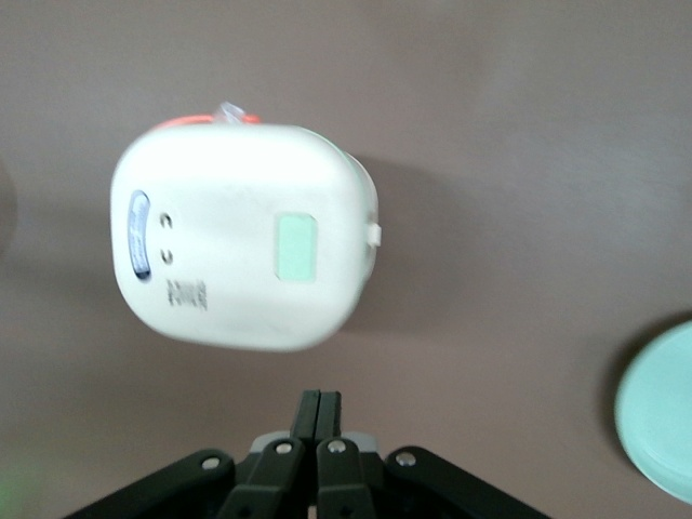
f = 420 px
> Camera distance of the surface at (615,344)? A rough figure will do.
It's about 17 inches away.
> Tell me the distance from the viewpoint to the surface at (56,110). A rough figure will do.
Approximately 19 inches.
> Can you tell me which is farther away, the surface at (45,317) or the cooker located at (243,254)?
Looks like the surface at (45,317).
> Work out how far the surface at (359,148) is from the cooker located at (243,254). A rough figure will do.
~8 inches
> What distance is the surface at (309,121) from the camera at? A rough figure will do.
I'd estimate 17 inches.
> Give me the range from the camera to the surface at (590,444). A rough figure will do.
Depth: 17 inches.
> If I'm looking through this camera, how far away is the surface at (180,80)? A rough figure will do.
It's roughly 18 inches from the lens.
> Estimate the distance between the camera and the surface at (359,148). A rough figure will do.
Approximately 17 inches.
